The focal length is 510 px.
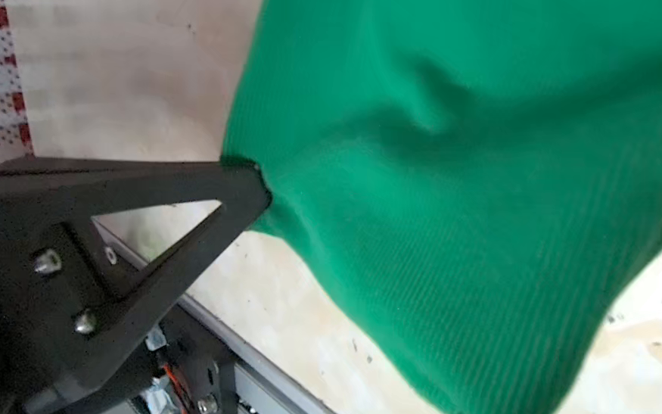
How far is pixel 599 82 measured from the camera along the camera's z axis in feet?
0.341

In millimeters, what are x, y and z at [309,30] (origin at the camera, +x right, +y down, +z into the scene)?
(-7, -60, 191)

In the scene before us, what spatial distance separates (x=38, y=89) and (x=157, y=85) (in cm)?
23.4

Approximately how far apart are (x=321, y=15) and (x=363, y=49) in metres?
0.028

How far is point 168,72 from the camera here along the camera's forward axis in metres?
0.329

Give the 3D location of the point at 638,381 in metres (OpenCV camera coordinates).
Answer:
(0.089, 0.049, 0.136)

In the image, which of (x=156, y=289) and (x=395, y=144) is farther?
(x=156, y=289)

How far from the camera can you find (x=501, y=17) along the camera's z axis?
0.382 feet

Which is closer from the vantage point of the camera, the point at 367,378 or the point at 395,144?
the point at 395,144

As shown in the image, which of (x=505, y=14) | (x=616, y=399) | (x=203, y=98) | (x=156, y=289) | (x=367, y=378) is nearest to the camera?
(x=505, y=14)

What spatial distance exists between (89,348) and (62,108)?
0.356 m

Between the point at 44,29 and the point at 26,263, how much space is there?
35.9 cm

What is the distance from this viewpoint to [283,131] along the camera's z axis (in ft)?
0.648

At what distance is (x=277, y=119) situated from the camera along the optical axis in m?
0.201

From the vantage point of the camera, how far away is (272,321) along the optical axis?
1.019 ft

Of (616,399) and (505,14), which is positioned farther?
(616,399)

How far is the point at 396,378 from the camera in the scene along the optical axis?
0.233 meters

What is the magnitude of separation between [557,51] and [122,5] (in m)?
0.313

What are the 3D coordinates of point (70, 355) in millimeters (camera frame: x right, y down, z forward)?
(-72, 40, 191)

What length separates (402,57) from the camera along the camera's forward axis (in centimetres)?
14.6

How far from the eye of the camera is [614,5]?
0.096m

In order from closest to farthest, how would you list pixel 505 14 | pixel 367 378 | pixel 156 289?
pixel 505 14, pixel 156 289, pixel 367 378

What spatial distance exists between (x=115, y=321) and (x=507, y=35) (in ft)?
0.492
